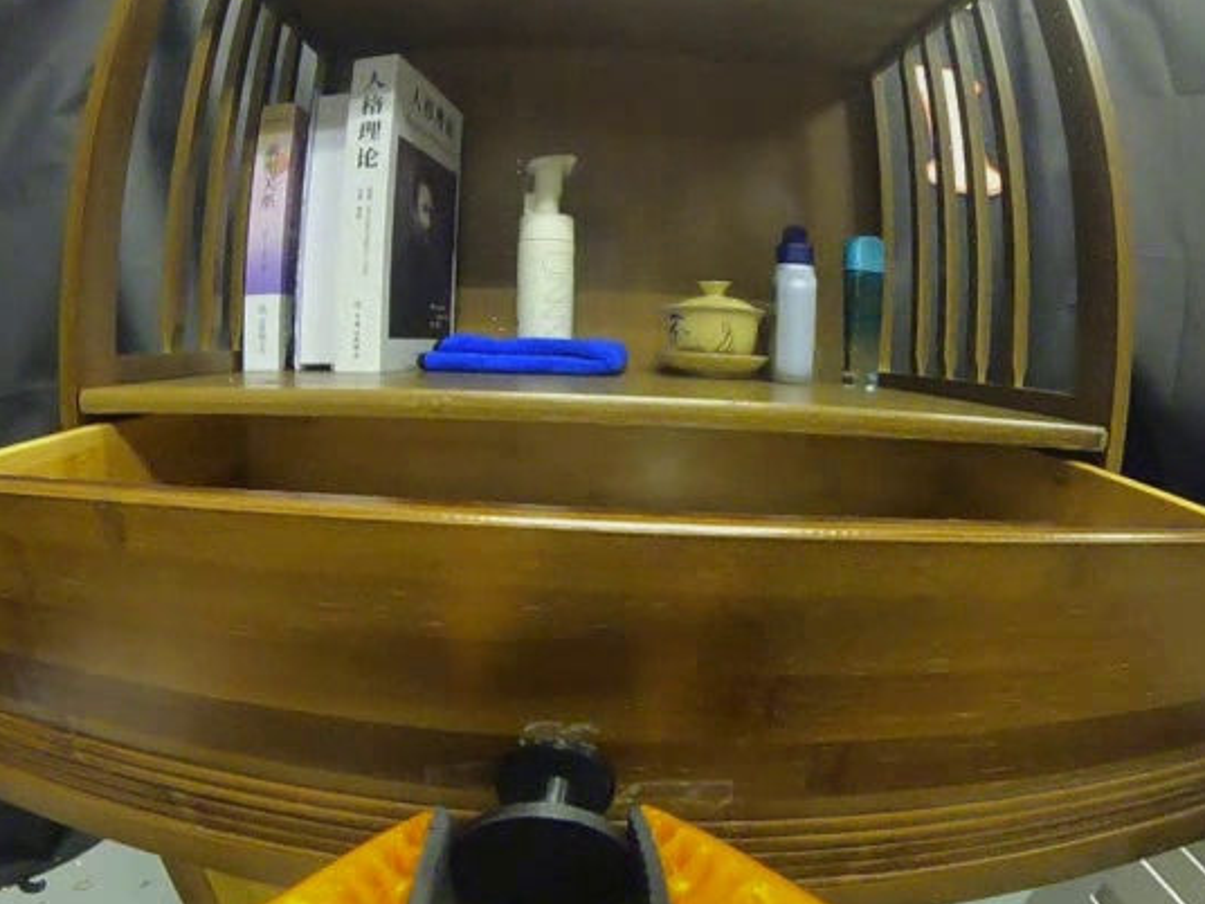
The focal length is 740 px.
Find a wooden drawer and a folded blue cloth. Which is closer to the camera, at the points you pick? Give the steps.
Wooden drawer: pixel (585, 660), depth ≈ 14.1 cm
Folded blue cloth: pixel (527, 358), depth ≈ 49.6 cm
Compare the depths: 14.1 < 49.6
Closer to the camera: wooden drawer
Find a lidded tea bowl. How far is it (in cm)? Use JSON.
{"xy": [713, 327], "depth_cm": 52.1}
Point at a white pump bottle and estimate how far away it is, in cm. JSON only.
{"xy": [545, 252], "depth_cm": 54.8}
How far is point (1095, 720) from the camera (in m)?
0.14
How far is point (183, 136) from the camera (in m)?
0.38
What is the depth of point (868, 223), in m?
0.60
